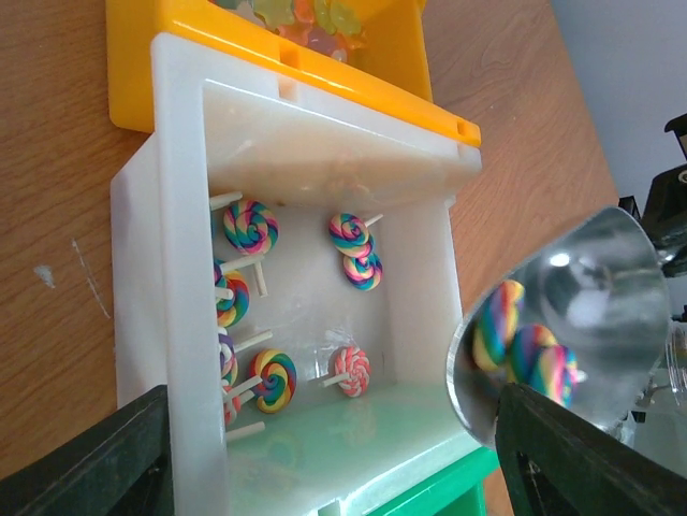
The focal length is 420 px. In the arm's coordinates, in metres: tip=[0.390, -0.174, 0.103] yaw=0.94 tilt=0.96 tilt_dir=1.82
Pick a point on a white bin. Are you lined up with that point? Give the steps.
White bin: at (253, 131)
Where the gripper would land if lowered straight down: (184, 393)
Offset right in the image ≈ -0.012 m (as if seen from straight overhead; perspective puts the point's pixel right of the landing spot)
Offset up in the image ≈ 0.079 m
Image right, in the arm's axes = (cos(yaw), sin(yaw)) = (cos(0.94), sin(0.94)) = (0.590, 0.808)
Image up, in the arm's axes = (-sin(yaw), cos(yaw)) = (-0.808, 0.590)
Move = offset right × image right + offset up × image up = -0.012 × (0.590, 0.808) + 0.079 × (-0.808, 0.590) = (-0.071, 0.037) m
New position = tip + move = (0.390, -0.174) + (-0.071, 0.037) = (0.319, -0.137) m
Length of the move = √((-0.071)² + 0.037²) = 0.080 m
Lined up (within 0.02 m)? 0.080 ≥ 0.02, so no
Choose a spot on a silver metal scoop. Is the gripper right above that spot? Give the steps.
Silver metal scoop: at (595, 284)
Where the gripper would land if lowered straight down: (184, 393)
Offset right in the image ≈ 0.104 m
Offset up in the image ≈ 0.040 m
Image right, in the arm's axes = (cos(yaw), sin(yaw)) = (cos(0.94), sin(0.94)) = (0.590, 0.808)
Image up, in the arm's axes = (-sin(yaw), cos(yaw)) = (-0.808, 0.590)
Move = offset right × image right + offset up × image up = 0.104 × (0.590, 0.808) + 0.040 × (-0.808, 0.590) = (0.029, 0.108) m
New position = tip + move = (0.390, -0.174) + (0.029, 0.108) = (0.419, -0.066) m
Length of the move = √(0.029² + 0.108²) = 0.112 m
Lined up (within 0.02 m)? 0.112 ≥ 0.02, so no
